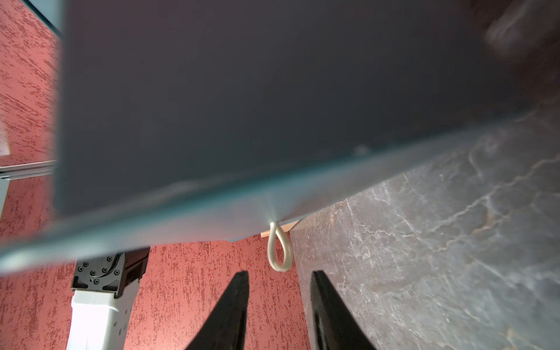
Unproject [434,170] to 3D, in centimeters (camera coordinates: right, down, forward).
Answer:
(9.3, -0.1, 11.4)

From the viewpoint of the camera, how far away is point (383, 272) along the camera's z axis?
0.18m

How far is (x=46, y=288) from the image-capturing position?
1.975 feet

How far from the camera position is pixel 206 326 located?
64mm

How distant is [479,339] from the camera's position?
0.10m

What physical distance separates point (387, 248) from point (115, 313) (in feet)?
1.11

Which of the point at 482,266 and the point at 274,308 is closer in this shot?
the point at 482,266

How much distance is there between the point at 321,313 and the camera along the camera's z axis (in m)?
0.07

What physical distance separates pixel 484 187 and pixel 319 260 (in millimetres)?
315

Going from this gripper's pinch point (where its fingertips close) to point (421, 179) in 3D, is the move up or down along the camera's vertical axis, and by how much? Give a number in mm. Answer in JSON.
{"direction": "up", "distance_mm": 46}

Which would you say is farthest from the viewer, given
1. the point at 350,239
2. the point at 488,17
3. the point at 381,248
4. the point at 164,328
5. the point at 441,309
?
the point at 164,328

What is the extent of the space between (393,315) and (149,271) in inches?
28.39

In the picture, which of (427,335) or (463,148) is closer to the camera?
(463,148)

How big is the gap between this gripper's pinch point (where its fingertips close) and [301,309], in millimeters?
665

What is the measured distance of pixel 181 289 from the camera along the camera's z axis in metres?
0.63

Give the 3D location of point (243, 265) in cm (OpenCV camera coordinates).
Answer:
(-11.3, 29.8, 66.7)

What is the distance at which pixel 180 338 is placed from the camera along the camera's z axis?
1.932 feet

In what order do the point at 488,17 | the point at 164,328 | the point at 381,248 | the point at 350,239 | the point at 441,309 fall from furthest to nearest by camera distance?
the point at 164,328 → the point at 350,239 → the point at 381,248 → the point at 441,309 → the point at 488,17

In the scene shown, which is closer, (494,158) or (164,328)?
(494,158)

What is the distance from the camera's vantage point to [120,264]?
0.26m

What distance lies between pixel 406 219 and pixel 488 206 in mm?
54

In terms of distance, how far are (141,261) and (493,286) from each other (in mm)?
376

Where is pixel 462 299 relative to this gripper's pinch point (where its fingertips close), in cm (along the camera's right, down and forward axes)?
(10.4, 1.6, 1.4)

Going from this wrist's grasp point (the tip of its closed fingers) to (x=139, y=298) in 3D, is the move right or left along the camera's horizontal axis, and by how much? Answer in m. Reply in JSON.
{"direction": "left", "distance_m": 0.427}

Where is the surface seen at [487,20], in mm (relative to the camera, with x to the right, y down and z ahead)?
(87, -58, 80)

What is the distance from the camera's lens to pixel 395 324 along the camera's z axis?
0.17 m

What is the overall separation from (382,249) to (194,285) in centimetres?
65.0
